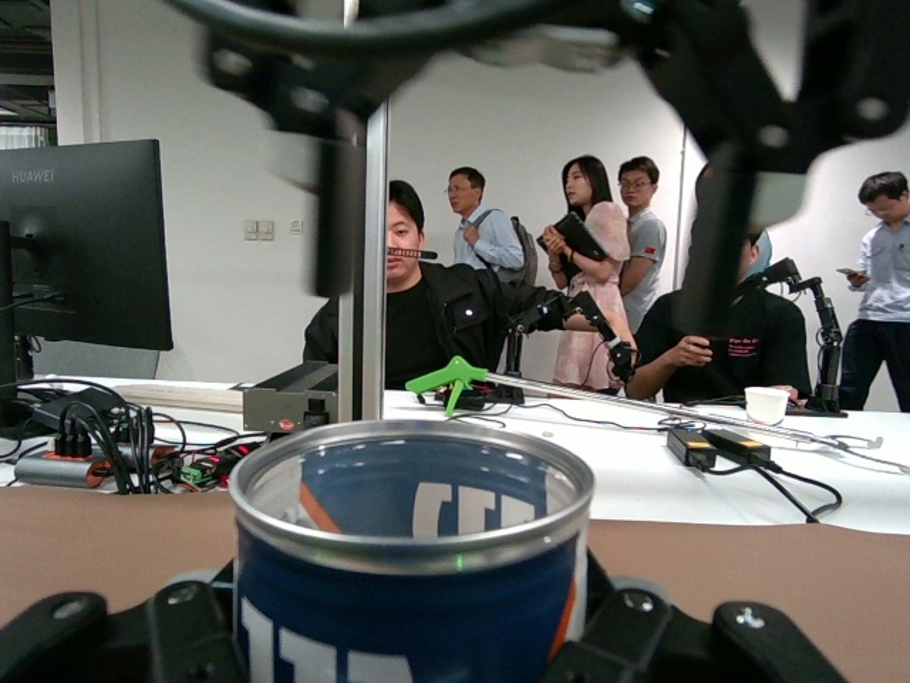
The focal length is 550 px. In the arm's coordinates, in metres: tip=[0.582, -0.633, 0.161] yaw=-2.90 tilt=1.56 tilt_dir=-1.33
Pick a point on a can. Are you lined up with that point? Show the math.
Can: pixel (413, 582)
Where the gripper would land if lowered straight down: (424, 555)
Error right in the picture: about 0.002 m
Error up in the picture: about -0.080 m
Picture right, in the arm's axes = (cos(yaw), sin(yaw)) = (cos(-2.90), sin(-2.90)) = (-0.971, -0.239)
Picture up, in the arm's axes = (-sin(yaw), cos(yaw)) = (0.239, -0.971)
Move = error right * picture right + error up * picture up = 0.002 * (-0.971, -0.239) + (-0.080) * (0.239, -0.971) = (-0.021, 0.077) m
New position = tip + move = (0.582, -0.633) + (-0.021, 0.077) = (0.561, -0.556) m
Length of the move = sqrt((-0.021)^2 + 0.077^2) = 0.080 m
Lined up (within 0.02 m)? 0.080 >= 0.02, so no
